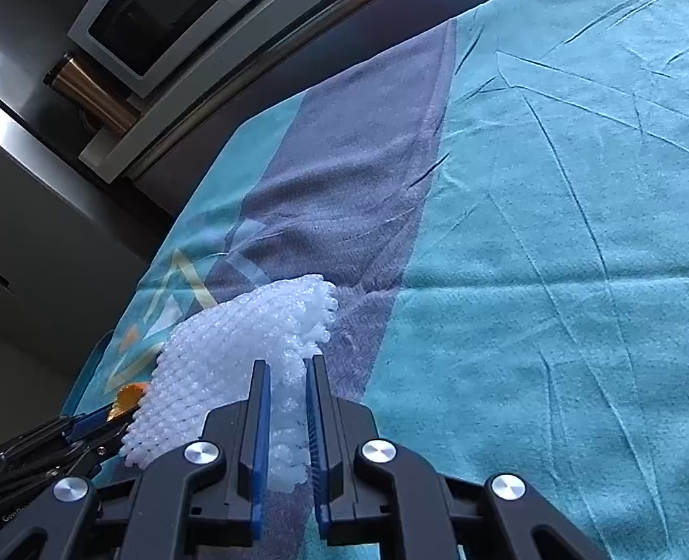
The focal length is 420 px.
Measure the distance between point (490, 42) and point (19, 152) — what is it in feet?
2.473

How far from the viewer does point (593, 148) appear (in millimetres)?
151

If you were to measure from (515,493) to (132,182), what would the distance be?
0.808 meters

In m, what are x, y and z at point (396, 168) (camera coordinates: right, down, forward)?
(0.030, -0.062, 0.230)

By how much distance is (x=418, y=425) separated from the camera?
13.7cm

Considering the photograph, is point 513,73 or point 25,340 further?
point 25,340

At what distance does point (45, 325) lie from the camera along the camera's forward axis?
3.305ft

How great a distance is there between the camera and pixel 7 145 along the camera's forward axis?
1.779ft

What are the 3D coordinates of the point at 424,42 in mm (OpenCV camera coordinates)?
(68, -184, 290)

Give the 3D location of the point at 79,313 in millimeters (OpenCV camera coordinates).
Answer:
(-677, 92, 927)

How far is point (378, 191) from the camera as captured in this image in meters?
0.228

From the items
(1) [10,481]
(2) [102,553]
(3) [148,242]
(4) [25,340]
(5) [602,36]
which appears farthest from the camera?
(4) [25,340]

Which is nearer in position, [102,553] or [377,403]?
[102,553]

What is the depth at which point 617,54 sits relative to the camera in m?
0.164

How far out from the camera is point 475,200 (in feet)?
0.589

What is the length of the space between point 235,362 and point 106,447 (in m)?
0.105

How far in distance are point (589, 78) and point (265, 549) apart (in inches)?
10.19

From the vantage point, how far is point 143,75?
732 millimetres

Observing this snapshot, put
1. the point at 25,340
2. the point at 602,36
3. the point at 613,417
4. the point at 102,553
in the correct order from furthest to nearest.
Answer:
the point at 25,340, the point at 602,36, the point at 613,417, the point at 102,553

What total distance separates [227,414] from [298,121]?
319mm

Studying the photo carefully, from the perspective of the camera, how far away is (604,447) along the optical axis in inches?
3.78

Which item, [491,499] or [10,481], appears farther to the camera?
[10,481]

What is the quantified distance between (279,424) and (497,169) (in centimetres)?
14.3
